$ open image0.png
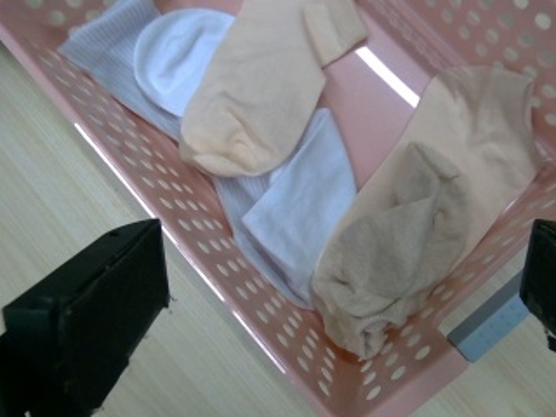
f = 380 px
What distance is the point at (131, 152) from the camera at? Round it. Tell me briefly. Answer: Roughly 22 centimetres.
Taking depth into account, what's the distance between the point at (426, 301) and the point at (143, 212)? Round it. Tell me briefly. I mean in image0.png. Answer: Roughly 20 centimetres.
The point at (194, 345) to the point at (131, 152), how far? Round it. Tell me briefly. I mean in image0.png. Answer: Looks like 14 centimetres.
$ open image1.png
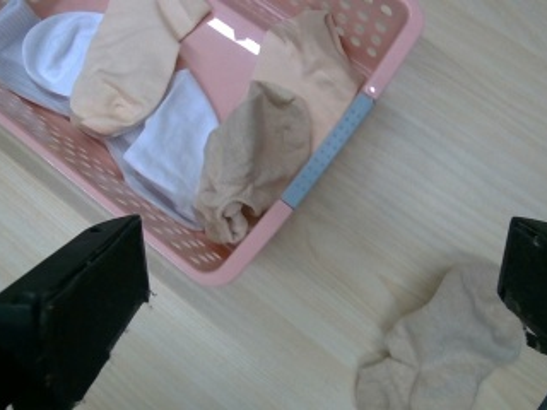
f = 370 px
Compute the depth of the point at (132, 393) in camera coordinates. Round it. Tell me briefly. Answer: That's 29 centimetres.
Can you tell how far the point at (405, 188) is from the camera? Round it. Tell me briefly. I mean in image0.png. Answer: I'd say 24 centimetres.
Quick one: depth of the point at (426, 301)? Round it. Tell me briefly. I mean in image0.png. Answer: 21 centimetres.
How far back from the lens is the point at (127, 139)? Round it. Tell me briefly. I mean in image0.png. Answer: I'd say 23 centimetres.
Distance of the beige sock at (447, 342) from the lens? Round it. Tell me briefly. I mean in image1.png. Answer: Close to 27 centimetres.
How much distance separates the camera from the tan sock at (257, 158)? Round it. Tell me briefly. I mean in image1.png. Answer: About 24 centimetres from the camera.
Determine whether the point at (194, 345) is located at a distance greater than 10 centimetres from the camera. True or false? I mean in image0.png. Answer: true
